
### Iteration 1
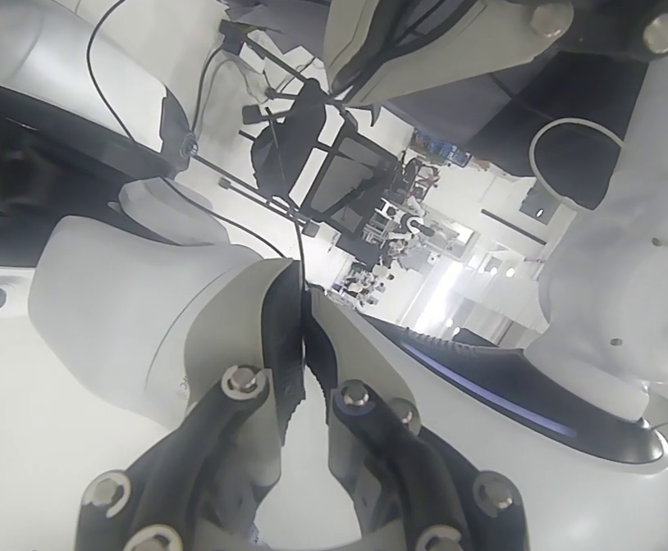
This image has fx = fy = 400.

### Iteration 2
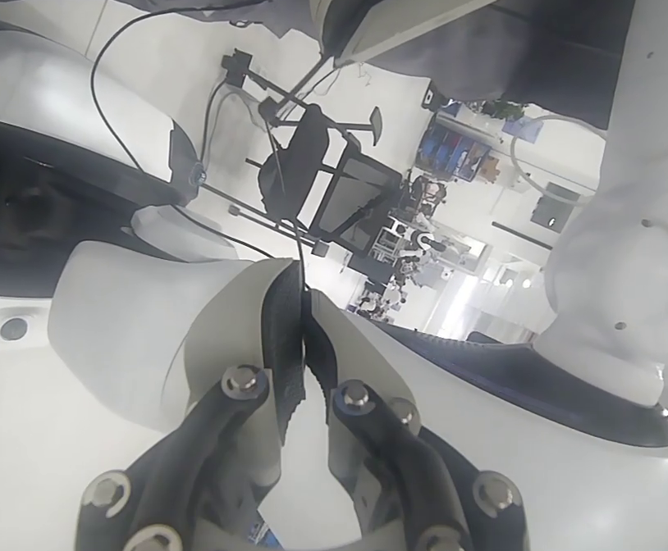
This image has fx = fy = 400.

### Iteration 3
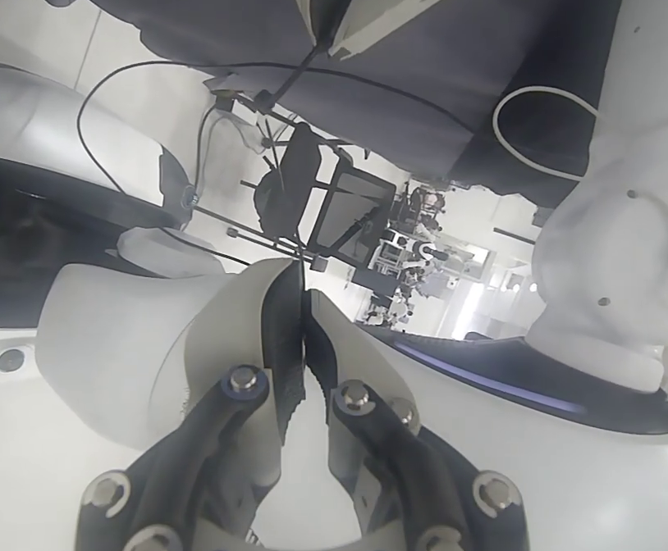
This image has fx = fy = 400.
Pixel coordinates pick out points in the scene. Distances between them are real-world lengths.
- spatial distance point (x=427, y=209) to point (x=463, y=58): 4124 mm
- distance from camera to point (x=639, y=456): 227 mm
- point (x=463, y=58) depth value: 432 mm
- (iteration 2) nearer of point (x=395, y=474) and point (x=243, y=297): point (x=395, y=474)
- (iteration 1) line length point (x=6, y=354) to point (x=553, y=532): 1573 mm
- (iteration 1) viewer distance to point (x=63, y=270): 385 mm
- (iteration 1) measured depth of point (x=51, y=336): 392 mm
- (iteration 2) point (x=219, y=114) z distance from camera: 1598 mm
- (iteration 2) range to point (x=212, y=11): 518 mm
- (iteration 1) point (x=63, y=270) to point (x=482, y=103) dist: 497 mm
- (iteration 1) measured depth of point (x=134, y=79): 747 mm
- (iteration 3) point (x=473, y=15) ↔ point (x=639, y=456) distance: 411 mm
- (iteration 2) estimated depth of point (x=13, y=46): 536 mm
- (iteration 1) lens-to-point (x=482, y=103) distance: 468 mm
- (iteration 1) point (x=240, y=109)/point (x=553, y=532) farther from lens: point (x=240, y=109)
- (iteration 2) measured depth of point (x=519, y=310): 4267 mm
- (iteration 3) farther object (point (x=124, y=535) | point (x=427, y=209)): point (x=427, y=209)
